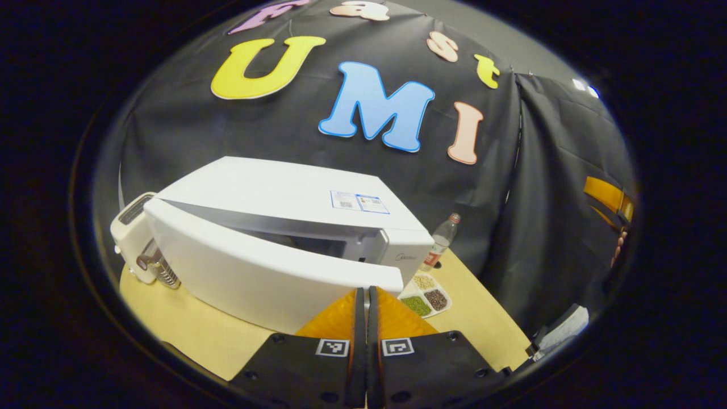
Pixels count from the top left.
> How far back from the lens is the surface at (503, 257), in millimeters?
732 millimeters.
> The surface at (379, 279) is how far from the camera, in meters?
0.142 meters.
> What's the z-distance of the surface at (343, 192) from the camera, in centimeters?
31.4 centimeters.
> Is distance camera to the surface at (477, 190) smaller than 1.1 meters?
Yes.
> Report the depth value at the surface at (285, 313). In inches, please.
6.2 inches.
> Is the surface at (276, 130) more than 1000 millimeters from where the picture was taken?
No.
